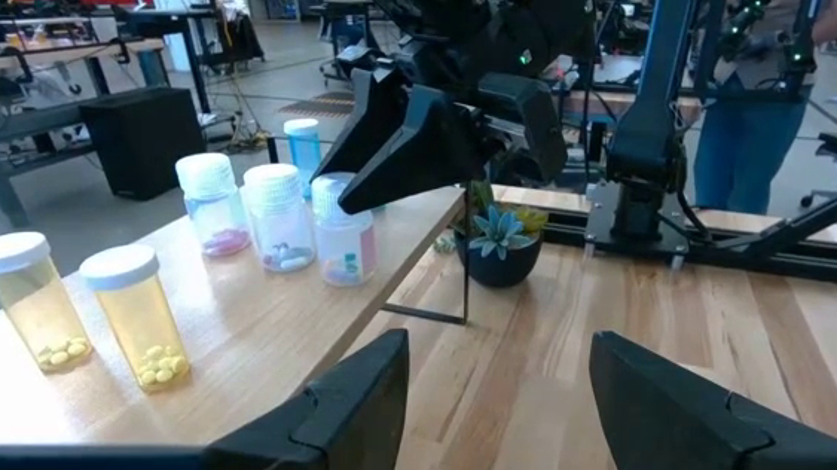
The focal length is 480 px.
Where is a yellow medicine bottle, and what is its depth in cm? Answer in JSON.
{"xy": [121, 271], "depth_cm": 18.9}
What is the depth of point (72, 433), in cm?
19.8
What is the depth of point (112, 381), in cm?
22.5
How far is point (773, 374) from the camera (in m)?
0.438
